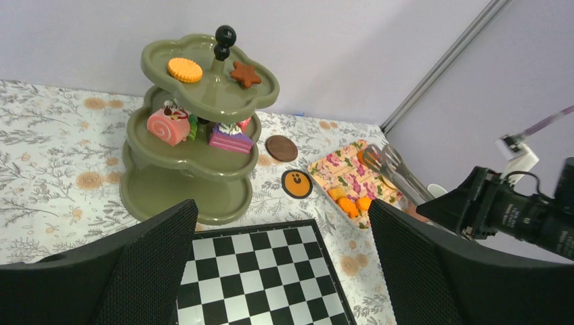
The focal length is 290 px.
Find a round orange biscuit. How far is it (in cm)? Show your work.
Pixel: (184, 69)
Edge pixels: (169, 62), (200, 78)
Apparent size = √((200 - 169)² + (78 - 62)²) = 35 px
Physical size ≈ 4.8 cm
Depth = focal length · physical size / apparent size = 290 · 4.8 / 35 = 39.8 cm
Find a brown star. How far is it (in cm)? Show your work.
Pixel: (244, 74)
Edge pixels: (231, 71), (260, 80)
Apparent size = √((260 - 231)² + (80 - 71)²) = 30 px
Physical size ≈ 4.7 cm
Depth = focal length · physical size / apparent size = 290 · 4.7 / 30 = 45.4 cm
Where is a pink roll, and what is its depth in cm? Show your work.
Pixel: (170, 128)
Edge pixels: (151, 115), (186, 136)
Apparent size = √((186 - 151)² + (136 - 115)²) = 41 px
Physical size ≈ 6.0 cm
Depth = focal length · physical size / apparent size = 290 · 6.0 / 41 = 42.4 cm
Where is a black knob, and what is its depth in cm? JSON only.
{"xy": [226, 36], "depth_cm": 39.5}
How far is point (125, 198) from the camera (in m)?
0.505
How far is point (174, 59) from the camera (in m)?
0.417
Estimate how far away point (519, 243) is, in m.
0.730
